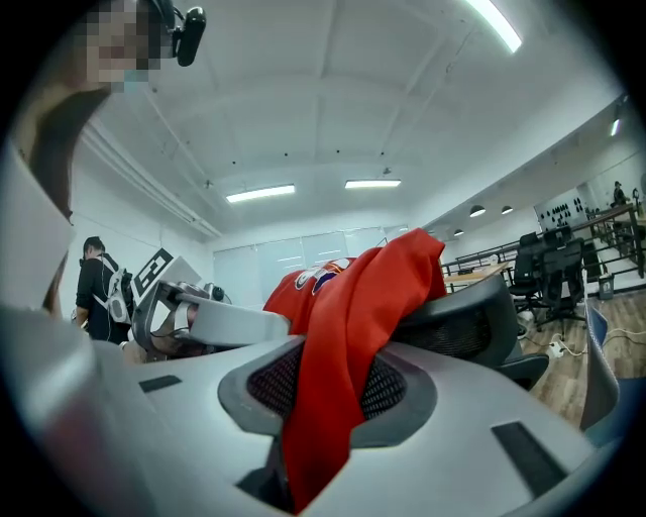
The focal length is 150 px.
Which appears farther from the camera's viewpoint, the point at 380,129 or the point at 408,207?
the point at 408,207

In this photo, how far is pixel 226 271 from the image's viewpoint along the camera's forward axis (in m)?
3.35

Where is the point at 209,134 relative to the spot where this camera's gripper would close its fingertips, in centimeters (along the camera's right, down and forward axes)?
(-201.0, -220.0, 169.8)

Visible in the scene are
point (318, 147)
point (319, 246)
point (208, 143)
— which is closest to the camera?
point (208, 143)

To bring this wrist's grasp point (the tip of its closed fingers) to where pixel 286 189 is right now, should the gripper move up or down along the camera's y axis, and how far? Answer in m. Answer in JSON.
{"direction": "up", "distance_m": 1.298}

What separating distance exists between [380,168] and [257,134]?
285.5cm

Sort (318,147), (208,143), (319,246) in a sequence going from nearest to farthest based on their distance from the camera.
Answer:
(208,143) → (318,147) → (319,246)

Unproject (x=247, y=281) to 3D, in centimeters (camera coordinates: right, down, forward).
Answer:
(-186.0, 54.4, 337.5)

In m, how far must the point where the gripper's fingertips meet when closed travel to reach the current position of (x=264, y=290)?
3.65

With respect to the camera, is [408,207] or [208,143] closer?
[208,143]

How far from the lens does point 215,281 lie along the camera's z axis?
127.89 inches

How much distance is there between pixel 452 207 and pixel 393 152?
1.92 metres

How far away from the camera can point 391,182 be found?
9.205 ft

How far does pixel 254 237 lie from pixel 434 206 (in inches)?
185.33

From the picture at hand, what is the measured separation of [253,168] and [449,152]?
14.427 ft

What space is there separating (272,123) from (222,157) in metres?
1.21

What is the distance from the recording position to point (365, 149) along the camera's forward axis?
2.95m

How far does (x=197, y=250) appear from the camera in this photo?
3.02 m

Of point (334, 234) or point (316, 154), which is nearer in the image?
point (316, 154)

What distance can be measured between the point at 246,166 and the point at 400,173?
3836 millimetres

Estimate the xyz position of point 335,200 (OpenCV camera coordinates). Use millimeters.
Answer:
(279, -1645, 4141)

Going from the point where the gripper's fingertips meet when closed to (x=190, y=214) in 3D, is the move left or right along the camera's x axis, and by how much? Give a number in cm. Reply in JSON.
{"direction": "left", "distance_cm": 253.4}

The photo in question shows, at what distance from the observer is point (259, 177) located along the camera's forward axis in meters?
3.02

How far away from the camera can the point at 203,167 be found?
2386 mm

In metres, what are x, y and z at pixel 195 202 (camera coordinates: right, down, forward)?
(-3.137, -1.348, 2.872)

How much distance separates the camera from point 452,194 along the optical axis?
2743 mm

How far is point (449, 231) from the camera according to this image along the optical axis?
6.06 metres
